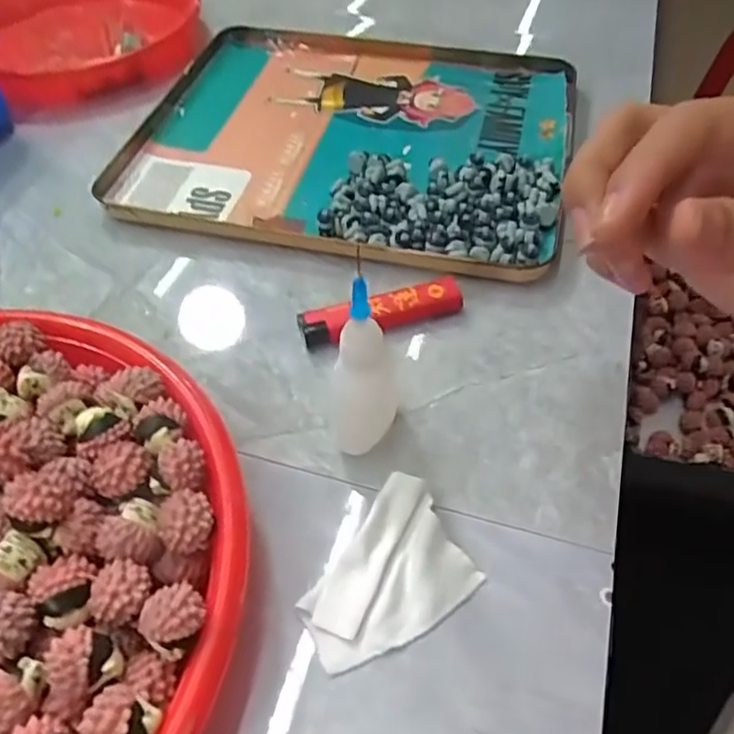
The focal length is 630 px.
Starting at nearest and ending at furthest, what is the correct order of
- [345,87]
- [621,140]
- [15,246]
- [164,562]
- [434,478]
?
[621,140] → [164,562] → [434,478] → [15,246] → [345,87]

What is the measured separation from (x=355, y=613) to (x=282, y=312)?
149 millimetres

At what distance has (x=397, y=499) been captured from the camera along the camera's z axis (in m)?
0.24

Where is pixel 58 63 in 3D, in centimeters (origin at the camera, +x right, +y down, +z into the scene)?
(-23.0, -22.6, 46.7)

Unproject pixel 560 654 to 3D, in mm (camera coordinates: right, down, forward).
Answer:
(65, 97, 212)

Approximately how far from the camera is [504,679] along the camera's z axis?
20.7 centimetres

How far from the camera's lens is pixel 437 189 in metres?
0.34

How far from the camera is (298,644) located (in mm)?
216

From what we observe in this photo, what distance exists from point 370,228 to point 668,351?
0.38m

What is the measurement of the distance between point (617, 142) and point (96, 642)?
0.22m

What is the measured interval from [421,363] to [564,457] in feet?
0.24

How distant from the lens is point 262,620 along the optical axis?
0.724 ft

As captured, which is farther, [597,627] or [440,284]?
[440,284]

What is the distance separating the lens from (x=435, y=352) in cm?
29.1

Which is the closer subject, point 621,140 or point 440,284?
point 621,140

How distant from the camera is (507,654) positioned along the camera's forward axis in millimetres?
212

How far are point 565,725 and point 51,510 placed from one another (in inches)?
7.01

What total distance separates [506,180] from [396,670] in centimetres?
24.8

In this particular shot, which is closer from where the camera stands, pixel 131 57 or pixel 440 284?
pixel 440 284

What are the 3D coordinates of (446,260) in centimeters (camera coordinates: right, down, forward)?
(3.9, -5.3, 31.1)

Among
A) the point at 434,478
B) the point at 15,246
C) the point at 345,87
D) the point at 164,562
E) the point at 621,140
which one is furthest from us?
the point at 345,87

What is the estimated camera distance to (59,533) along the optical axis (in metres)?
0.21

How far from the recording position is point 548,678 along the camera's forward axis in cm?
20.8
